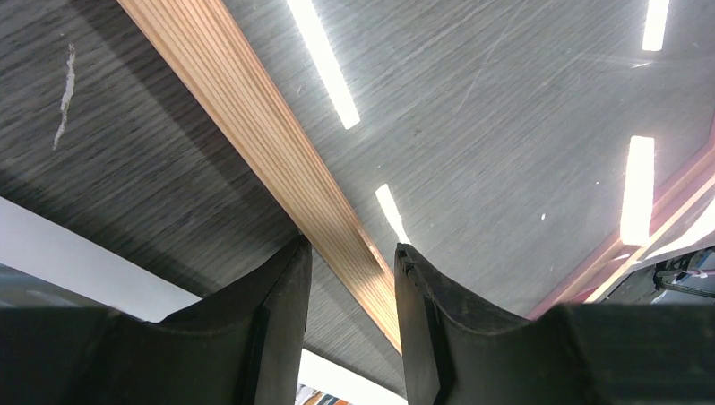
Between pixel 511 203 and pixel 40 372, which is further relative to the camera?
pixel 511 203

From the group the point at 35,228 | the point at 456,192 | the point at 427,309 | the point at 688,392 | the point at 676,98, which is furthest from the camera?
the point at 676,98

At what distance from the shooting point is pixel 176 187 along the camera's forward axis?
0.118 m

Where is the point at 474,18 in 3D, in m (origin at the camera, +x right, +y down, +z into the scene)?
(0.045, -0.070, 0.147)

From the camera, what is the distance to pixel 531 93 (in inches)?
7.23

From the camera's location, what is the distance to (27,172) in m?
0.097

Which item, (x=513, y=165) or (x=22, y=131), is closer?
(x=22, y=131)

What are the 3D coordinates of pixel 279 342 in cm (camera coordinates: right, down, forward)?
(-1.9, 3.5, 9.7)

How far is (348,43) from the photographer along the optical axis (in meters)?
0.125

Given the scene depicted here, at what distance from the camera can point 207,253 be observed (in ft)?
0.437

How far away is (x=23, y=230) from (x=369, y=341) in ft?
0.513

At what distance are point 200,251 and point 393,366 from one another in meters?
0.147

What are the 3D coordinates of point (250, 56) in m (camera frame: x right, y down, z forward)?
(-0.027, -0.036, 0.096)

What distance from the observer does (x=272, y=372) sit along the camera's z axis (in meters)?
0.088

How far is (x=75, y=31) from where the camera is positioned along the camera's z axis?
8.9 cm

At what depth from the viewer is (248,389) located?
7.1 centimetres

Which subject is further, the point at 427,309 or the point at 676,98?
the point at 676,98

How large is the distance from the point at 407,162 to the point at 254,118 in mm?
77

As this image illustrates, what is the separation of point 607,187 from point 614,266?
100 millimetres

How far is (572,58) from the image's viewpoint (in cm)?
18.7

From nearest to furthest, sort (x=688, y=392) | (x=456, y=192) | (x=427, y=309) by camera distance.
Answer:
1. (x=688, y=392)
2. (x=427, y=309)
3. (x=456, y=192)

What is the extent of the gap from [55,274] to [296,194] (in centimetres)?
7.1

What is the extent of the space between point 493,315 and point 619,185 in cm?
26.6
